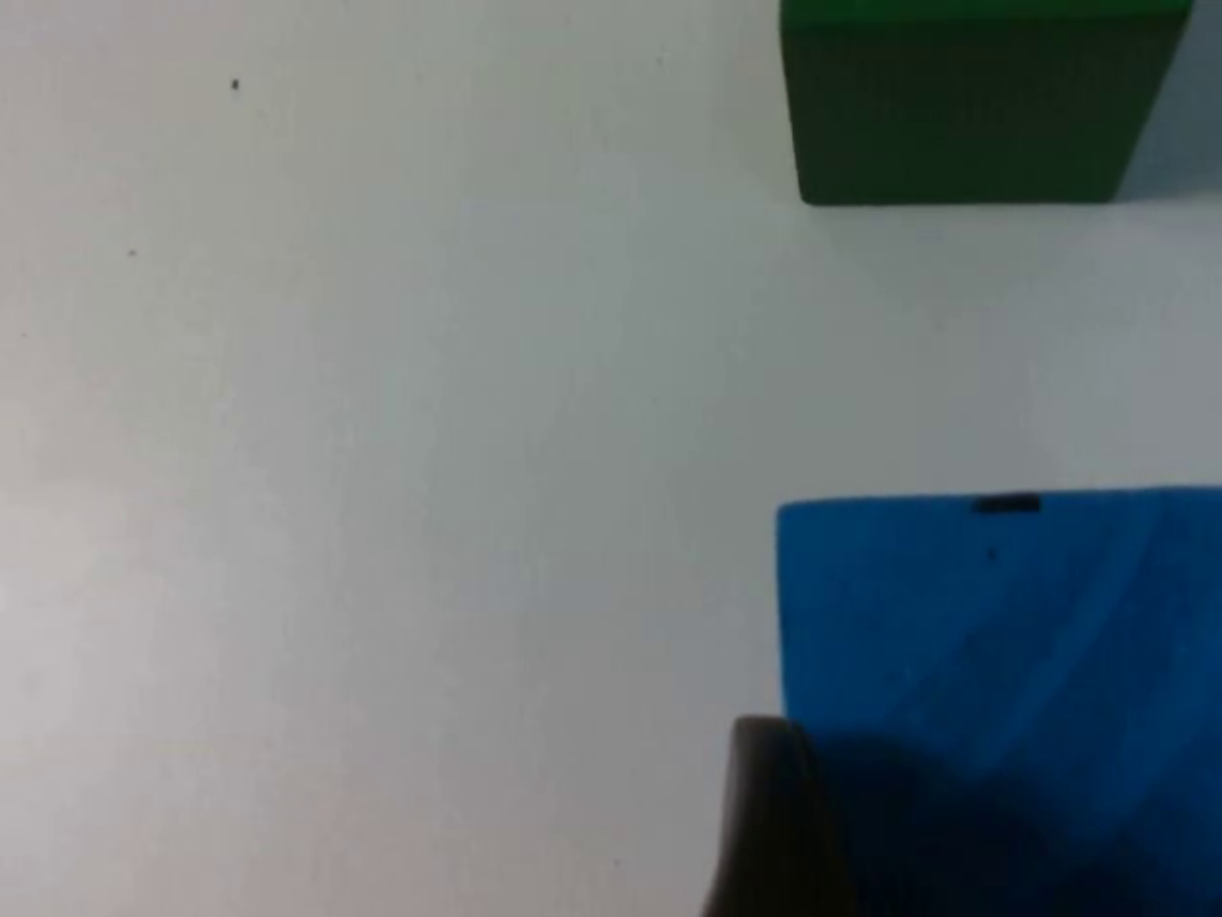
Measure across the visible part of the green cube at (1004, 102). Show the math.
Actual size ≈ 5.0 cm
Endpoints: (789, 102), (1154, 102)
Apparent size = 1154 - 789 = 365 px
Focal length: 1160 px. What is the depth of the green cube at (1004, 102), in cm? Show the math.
Distance = focal length · actual size / apparent size = 1160 · 5.0 / 365 = 15.9 cm
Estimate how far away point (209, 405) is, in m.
0.221
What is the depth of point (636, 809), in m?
0.186
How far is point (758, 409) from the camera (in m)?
0.196
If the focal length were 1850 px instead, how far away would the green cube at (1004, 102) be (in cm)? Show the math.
Distance = focal length · actual size / apparent size = 1850 · 5.0 / 365 = 25.3 cm
